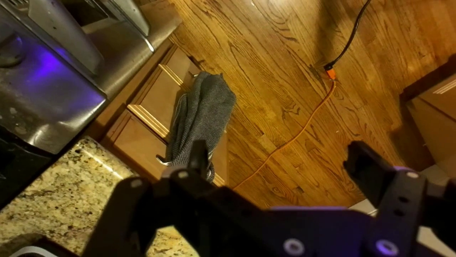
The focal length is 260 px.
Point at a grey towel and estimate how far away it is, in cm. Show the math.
Position in the image: (205, 105)
Edges: (174, 112), (223, 130)
Apparent size = √((223 - 174)² + (130 - 112)²) = 52 px
Physical size ≈ 13.4 cm
Depth = focal length × physical size / apparent size = 260 × 13.4 / 52 = 67.0 cm
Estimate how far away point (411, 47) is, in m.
1.19
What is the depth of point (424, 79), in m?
1.26
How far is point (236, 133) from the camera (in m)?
1.40
